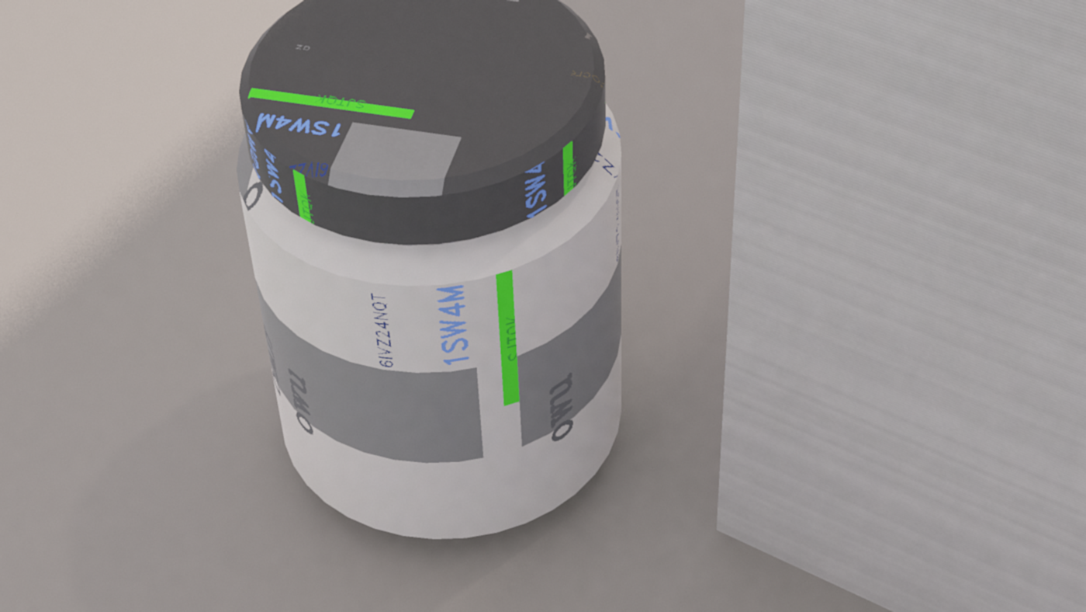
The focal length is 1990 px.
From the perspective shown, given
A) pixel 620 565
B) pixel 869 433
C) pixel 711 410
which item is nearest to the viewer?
pixel 869 433

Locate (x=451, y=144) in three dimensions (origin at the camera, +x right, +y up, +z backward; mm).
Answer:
(-16, 28, -340)

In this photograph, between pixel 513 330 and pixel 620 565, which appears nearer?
pixel 513 330

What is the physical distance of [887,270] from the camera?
1.077ft

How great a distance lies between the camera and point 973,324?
1.066ft

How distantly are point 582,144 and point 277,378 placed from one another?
0.085 meters

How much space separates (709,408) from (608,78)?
11.5 centimetres

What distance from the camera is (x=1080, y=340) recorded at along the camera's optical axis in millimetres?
314

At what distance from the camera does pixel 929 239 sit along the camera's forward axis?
319 mm

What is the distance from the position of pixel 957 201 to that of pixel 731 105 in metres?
0.189

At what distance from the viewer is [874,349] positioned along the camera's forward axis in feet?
1.122

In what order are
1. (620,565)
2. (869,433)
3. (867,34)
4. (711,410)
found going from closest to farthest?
(867,34)
(869,433)
(620,565)
(711,410)

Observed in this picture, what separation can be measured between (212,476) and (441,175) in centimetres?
11.2

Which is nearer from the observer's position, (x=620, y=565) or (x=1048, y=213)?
(x=1048, y=213)

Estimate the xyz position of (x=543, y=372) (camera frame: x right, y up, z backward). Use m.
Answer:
(0.000, -0.012, -0.369)

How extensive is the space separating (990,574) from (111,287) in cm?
21.0

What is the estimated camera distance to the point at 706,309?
445 millimetres

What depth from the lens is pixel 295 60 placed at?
35.7cm

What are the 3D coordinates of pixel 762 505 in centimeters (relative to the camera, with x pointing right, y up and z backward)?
(4.3, -3.9, -38.7)

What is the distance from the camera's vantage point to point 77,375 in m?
0.436

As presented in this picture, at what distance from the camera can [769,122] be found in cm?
32.2

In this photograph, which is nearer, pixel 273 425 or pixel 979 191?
pixel 979 191

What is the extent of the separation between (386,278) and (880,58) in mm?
95
